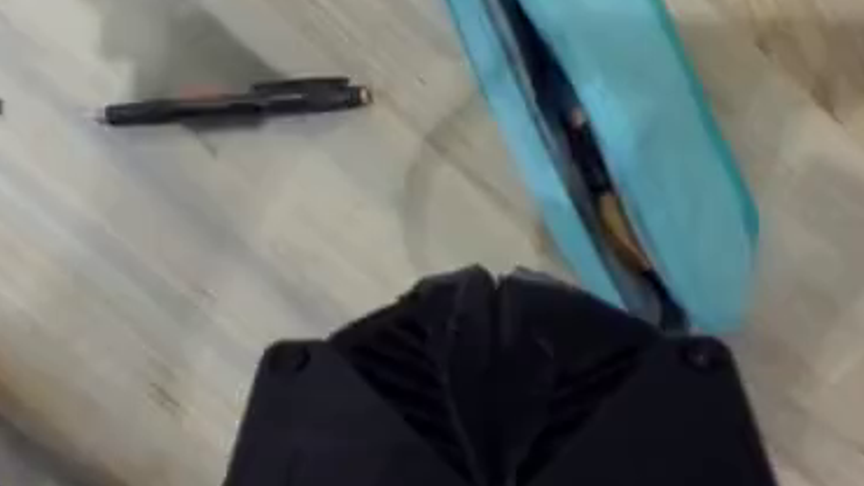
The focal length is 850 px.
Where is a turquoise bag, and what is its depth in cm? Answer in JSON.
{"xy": [584, 71], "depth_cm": 31.3}
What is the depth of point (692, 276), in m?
0.344
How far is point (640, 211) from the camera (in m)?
0.327
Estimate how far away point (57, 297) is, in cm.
45.3
